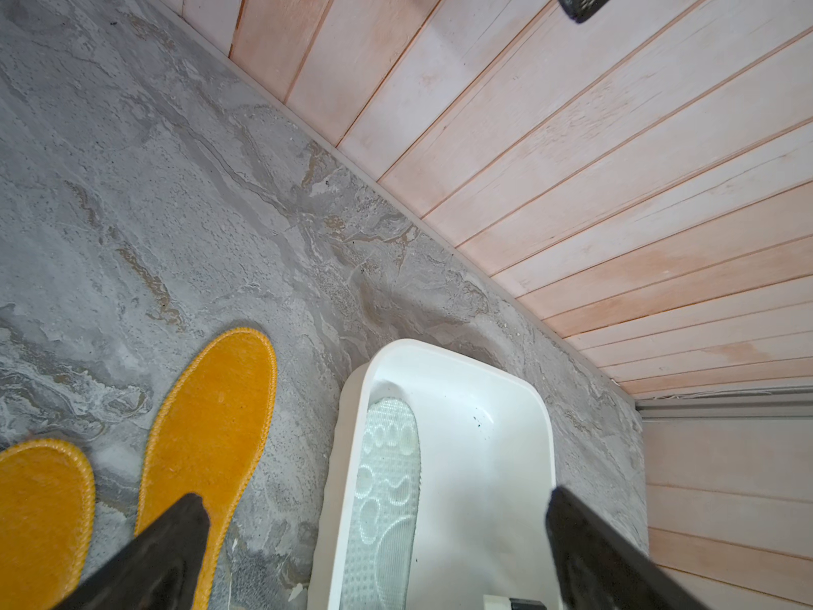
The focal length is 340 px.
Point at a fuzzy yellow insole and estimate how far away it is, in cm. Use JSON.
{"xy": [208, 435], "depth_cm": 25.1}
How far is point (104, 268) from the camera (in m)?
0.24
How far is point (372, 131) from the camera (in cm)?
38.3
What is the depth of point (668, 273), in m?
0.43
